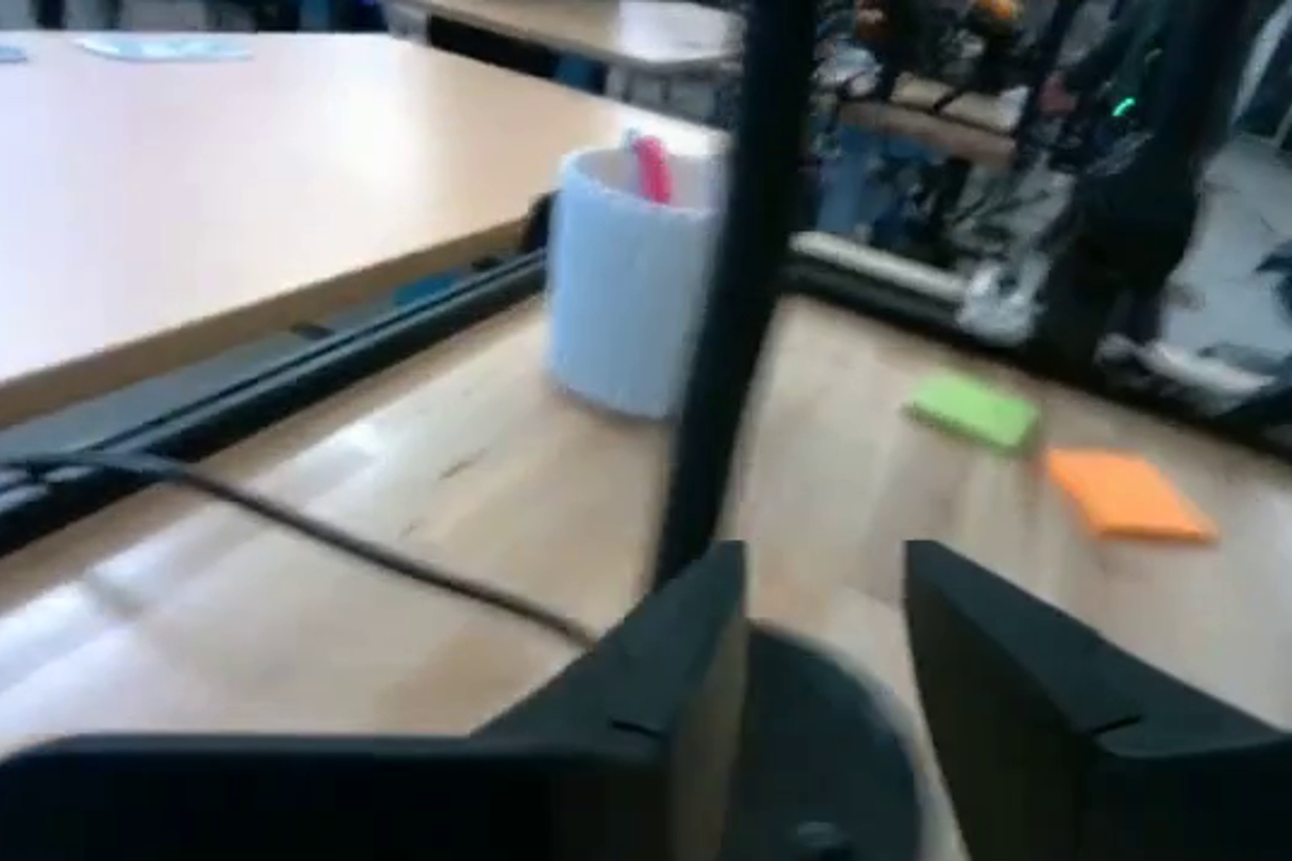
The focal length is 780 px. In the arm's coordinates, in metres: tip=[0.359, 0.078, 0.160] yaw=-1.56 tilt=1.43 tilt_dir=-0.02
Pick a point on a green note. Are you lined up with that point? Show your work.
Green note: at (955, 401)
Where the gripper would land, going straight down: below the image
Error right in the image ≈ 0.147 m
Error up in the image ≈ 0.383 m
Image right, in the arm's axes = (cos(yaw), sin(yaw)) = (cos(-1.56), sin(-1.56)) = (0.011, -1.000)
Image up, in the arm's axes = (-sin(yaw), cos(yaw)) = (1.000, 0.011)
Move = error right × image right + error up × image up = 0.147 × (0.011, -1.000) + 0.383 × (1.000, 0.011) = (0.385, -0.143) m
New position = tip + move = (0.359, 0.078) + (0.385, -0.143) = (0.744, -0.065) m
Length of the move = √(0.385² + (-0.143)²) = 0.411 m
Lined up (within 0.02 m)? 0.411 ≥ 0.02, so no
